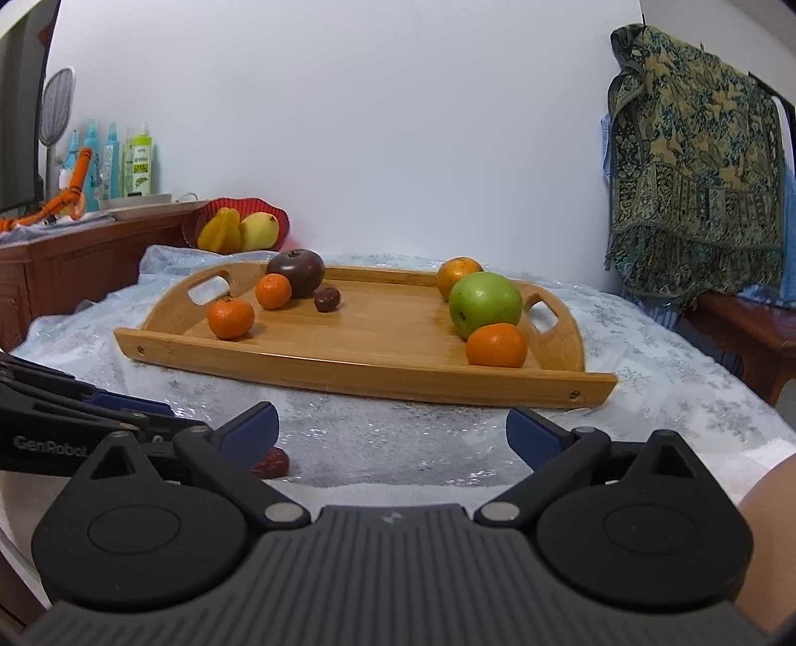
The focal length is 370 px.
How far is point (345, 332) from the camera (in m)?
0.311
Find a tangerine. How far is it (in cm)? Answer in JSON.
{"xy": [498, 344], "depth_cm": 23.2}
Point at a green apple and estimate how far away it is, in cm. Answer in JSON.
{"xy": [482, 299], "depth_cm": 27.2}
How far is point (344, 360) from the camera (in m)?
0.225
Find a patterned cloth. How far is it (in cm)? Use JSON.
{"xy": [695, 211], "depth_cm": 57.9}
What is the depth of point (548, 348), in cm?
27.2
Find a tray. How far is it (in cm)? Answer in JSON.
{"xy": [391, 342], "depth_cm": 29.8}
